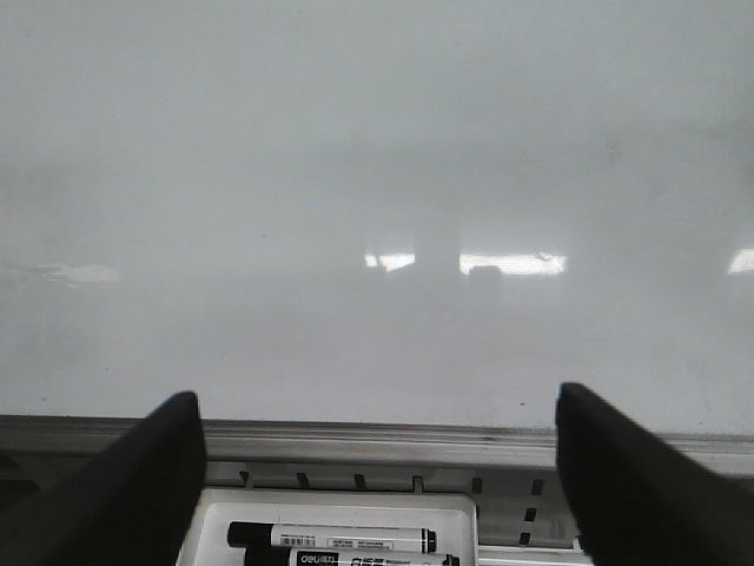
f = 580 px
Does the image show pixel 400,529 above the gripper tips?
No
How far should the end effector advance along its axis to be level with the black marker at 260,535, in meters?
0.213 m
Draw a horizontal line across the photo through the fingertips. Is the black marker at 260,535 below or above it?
Below
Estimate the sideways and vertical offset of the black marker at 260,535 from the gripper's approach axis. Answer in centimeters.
Left: 8.1 cm and down: 24.1 cm
